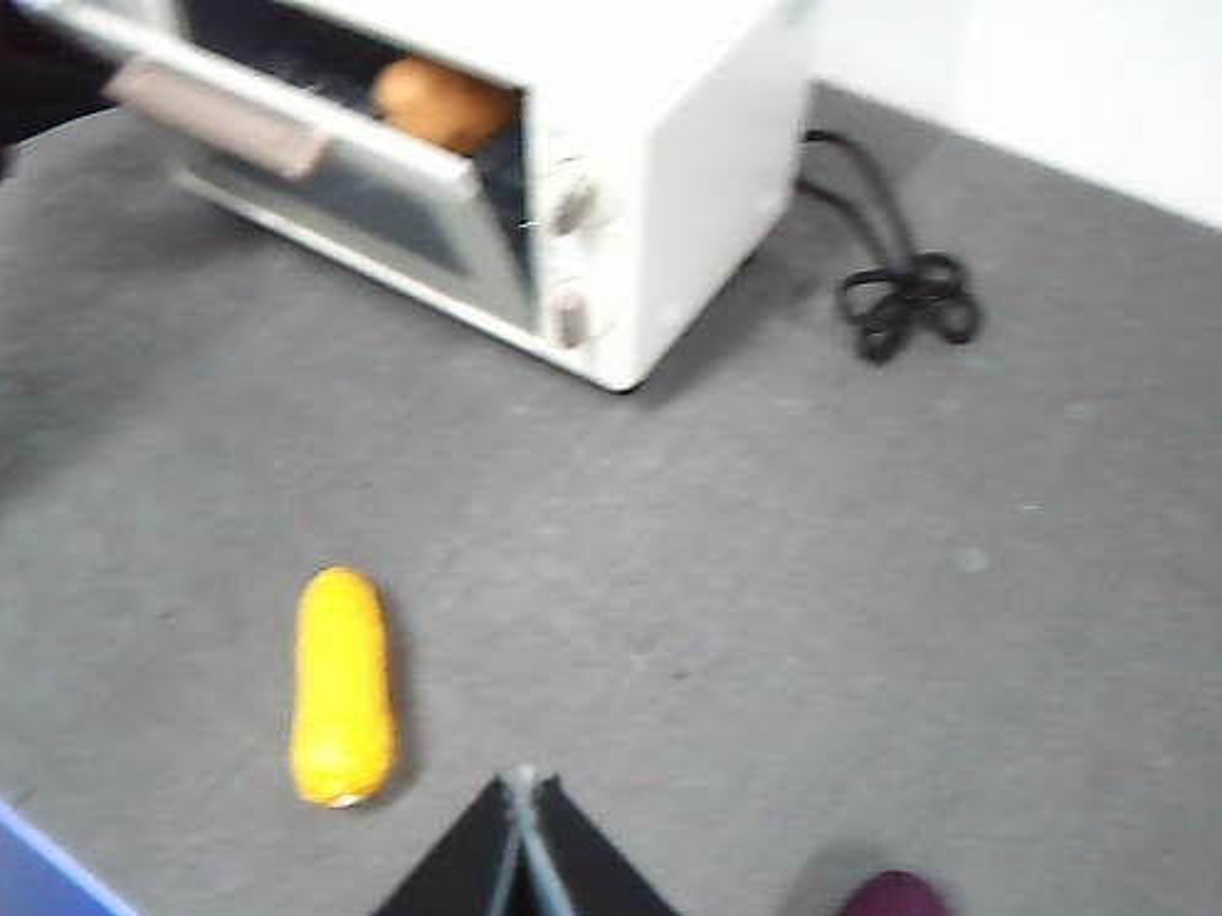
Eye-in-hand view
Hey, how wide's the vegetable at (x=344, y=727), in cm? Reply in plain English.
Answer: I'd say 4.3 centimeters.
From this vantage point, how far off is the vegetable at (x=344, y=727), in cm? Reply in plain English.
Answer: It's about 51.5 centimeters away.
